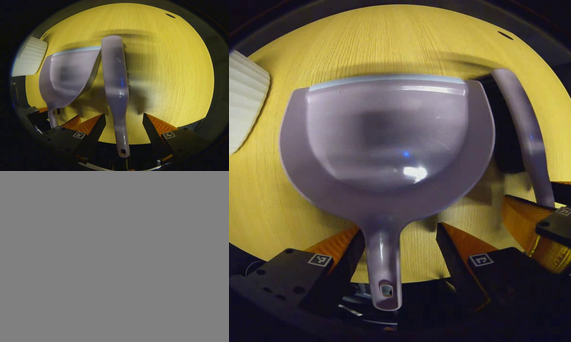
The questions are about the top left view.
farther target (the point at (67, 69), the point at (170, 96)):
The point at (67, 69)
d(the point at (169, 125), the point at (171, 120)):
0.118 meters
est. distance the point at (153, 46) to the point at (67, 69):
0.254 meters
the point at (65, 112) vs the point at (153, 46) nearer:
The point at (153, 46)
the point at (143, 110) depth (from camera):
0.152 meters
